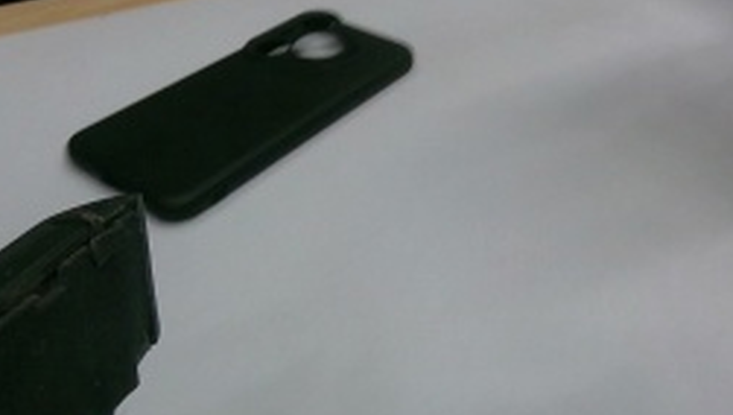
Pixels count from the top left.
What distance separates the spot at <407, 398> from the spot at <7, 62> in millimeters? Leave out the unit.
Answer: 291
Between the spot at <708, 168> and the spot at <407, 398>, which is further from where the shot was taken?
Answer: spot at <708, 168>
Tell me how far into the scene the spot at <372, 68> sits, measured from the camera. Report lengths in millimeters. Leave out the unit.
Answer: 320
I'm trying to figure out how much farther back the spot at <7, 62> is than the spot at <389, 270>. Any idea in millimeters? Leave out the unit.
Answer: 118
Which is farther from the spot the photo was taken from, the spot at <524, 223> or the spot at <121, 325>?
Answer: spot at <524, 223>
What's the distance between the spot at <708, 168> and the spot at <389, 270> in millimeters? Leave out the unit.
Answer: 153
